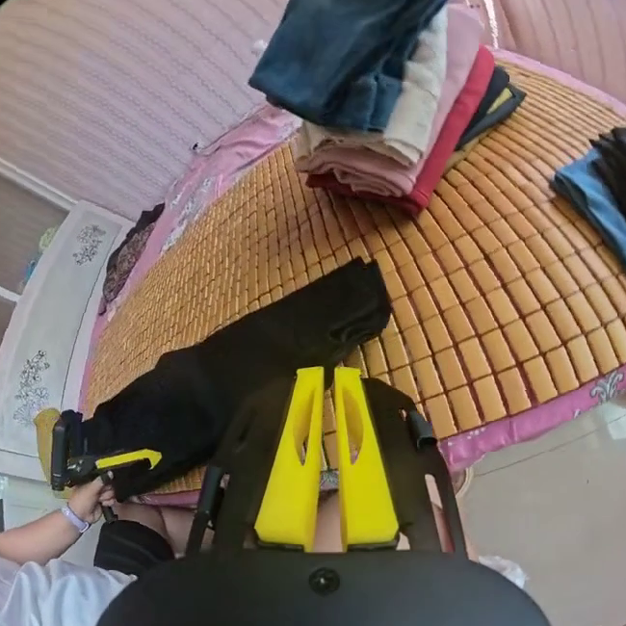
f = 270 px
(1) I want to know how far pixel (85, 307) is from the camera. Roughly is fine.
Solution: Approximately 53 inches.
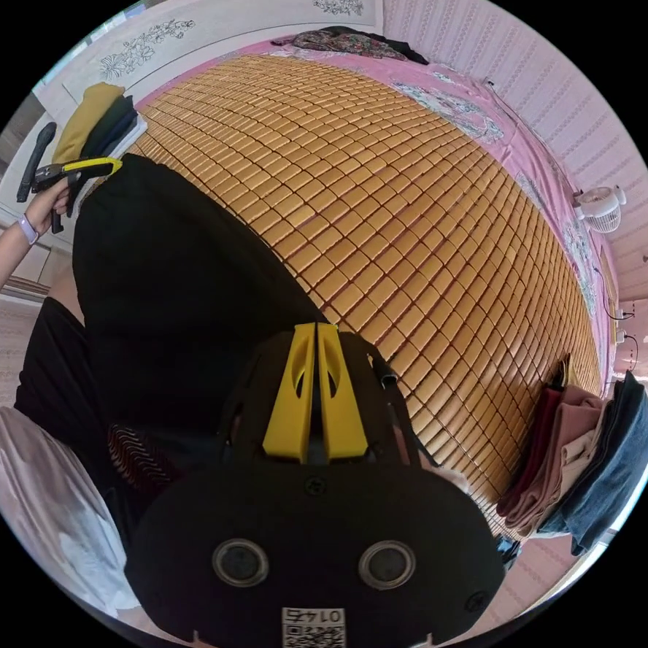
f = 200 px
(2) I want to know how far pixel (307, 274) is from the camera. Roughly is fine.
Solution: Approximately 9 inches.
